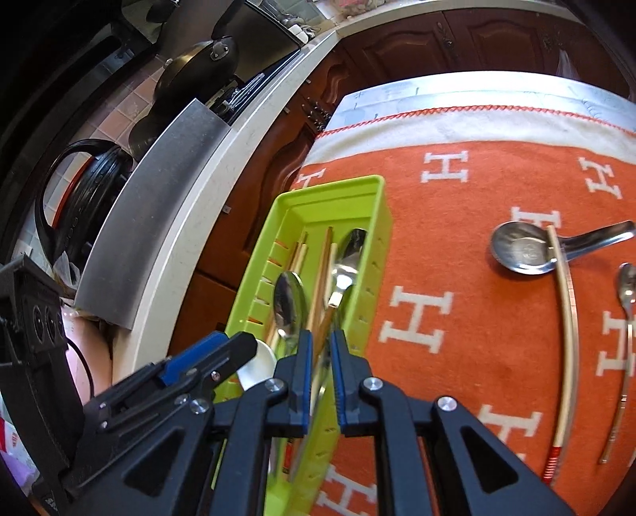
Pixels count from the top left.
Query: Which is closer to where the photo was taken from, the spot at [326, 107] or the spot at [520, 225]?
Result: The spot at [520, 225]
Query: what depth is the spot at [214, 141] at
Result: 31.9 cm
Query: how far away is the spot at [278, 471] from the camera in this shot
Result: 15.6 cm
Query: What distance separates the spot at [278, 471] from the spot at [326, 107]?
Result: 64.3 cm
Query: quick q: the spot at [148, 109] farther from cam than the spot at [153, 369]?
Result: Yes
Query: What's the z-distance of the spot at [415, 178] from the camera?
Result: 20.9 cm
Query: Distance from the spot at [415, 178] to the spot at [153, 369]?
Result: 26.9 cm
